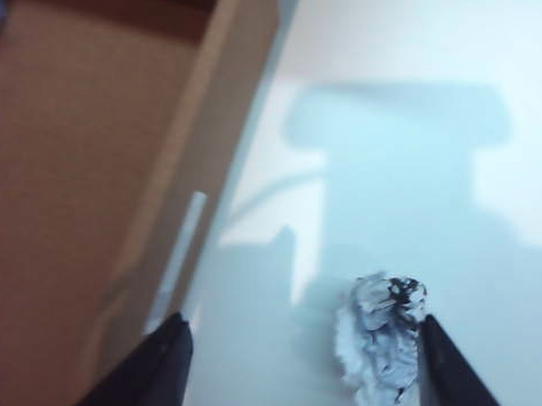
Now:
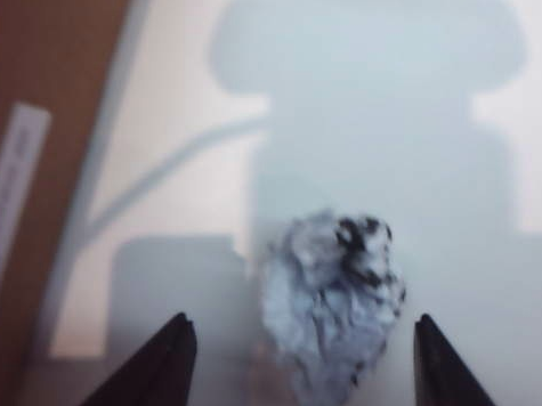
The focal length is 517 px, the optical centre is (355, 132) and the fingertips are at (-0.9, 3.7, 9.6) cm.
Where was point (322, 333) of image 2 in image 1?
[375, 363]
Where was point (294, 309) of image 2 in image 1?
[356, 344]
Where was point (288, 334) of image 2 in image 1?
[352, 362]
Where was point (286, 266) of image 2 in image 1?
[351, 312]
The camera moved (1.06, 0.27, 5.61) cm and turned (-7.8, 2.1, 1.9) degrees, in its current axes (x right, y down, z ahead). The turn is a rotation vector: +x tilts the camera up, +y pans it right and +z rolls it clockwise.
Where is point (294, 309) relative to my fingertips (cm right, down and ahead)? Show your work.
Match in image 1: (356, 344)
Lens distortion: small
Corrected for the turn = (356, 344) rotated by (7.8, -2.1, -1.9) degrees = (343, 266)
Shift in x = 343 − 294 = 49 px
Pixels from centre = 343 − 355 = -12 px
Depth = (focal length × move right − pixels from centre × move ahead) / shift = (517 × 1.06 − (-12) × 5.61) / 49 = (548.02 − (-67.32)) / 49 = 615.34 / 49 = 12.6 cm
Right of the camera = (x − centre x) × depth / focal length = (294 − 355) × 12.6 / 517 = -1.5 cm
Down from the camera = (y − centre y) × depth / focal length = (309 − 132) × 12.6 / 517 = 4.3 cm
Offset = (right, down, depth) − fingertips = (-1.5, 4.3, 12.6) − (-0.9, 3.7, 9.6) = (-0.6, 0.6, 3.0) cm
Would the fingertips close on that exact spot? no
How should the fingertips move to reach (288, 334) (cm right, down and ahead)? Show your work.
Match in image 1: (352, 362)
Lens distortion: small
Corrected for the turn = (352, 362) rotated by (7.8, -2.1, -1.9) degrees = (340, 282)
Shift in x = 340 − 288 = 52 px
Pixels from centre = 340 − 355 = -15 px
Depth = (focal length × move right − pixels from centre × move ahead) / shift = (517 × 1.06 − (-15) × 5.61) / 52 = (548.02 − (-84.15)) / 52 = 632.17 / 52 = 12.2 cm
Right of the camera = (x − centre x) × depth / focal length = (288 − 355) × 12.2 / 517 = -1.6 cm
Down from the camera = (y − centre y) × depth / focal length = (334 − 132) × 12.2 / 517 = 4.8 cm
Offset = (right, down, depth) − fingertips = (-1.6, 4.8, 12.2) − (-0.9, 3.7, 9.6) = (-0.7, 1.1, 2.6) cm
Would the fingertips close on that exact spot? no
